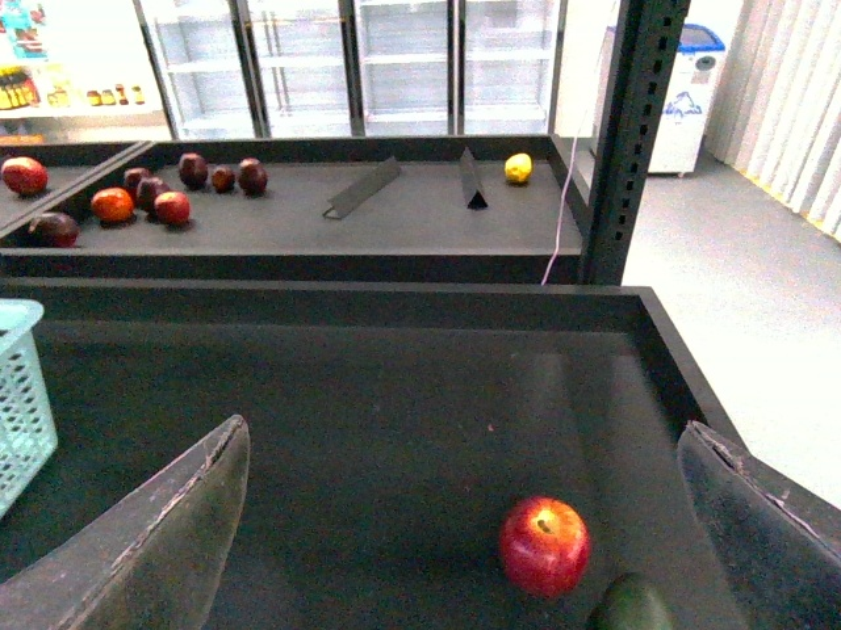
What distance lies between the apple at (544, 537) and the tips of the gripper? (in centimetres) Leave out the unit.
=> 39.4
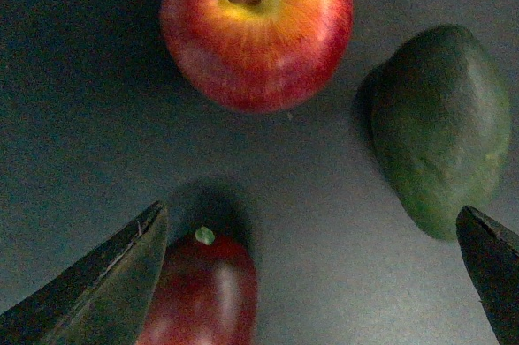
What distance lies between the apple at (256, 11) and the tips of the gripper? (in centimetres) Leave out the unit.
=> 7.2
